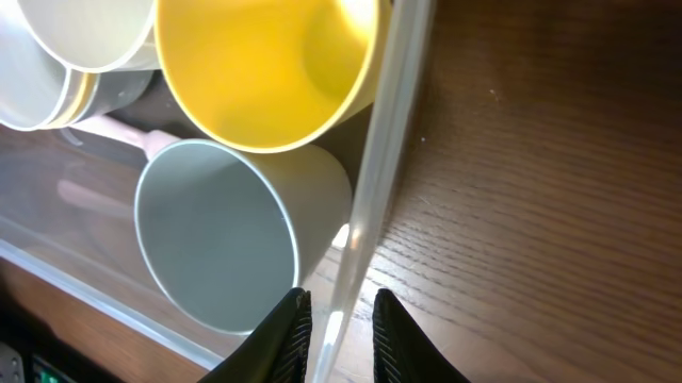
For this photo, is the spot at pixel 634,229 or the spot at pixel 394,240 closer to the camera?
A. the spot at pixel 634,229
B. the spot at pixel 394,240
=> A
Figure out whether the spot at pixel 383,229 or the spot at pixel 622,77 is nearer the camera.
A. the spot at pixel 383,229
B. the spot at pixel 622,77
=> B
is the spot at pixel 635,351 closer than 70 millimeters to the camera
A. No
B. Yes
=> A
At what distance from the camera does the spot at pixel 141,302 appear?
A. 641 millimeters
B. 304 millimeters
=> B
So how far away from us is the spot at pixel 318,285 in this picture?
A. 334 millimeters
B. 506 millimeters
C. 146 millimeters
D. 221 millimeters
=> D
